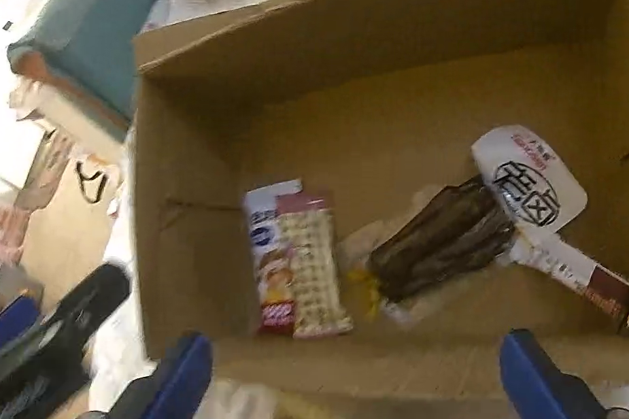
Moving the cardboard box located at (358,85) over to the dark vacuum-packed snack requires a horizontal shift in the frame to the right.
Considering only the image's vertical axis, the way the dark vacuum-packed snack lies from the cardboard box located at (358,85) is down.
